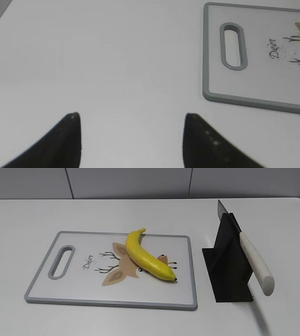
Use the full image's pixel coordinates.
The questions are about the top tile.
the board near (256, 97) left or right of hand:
Right.
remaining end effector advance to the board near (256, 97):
24.2 centimetres.
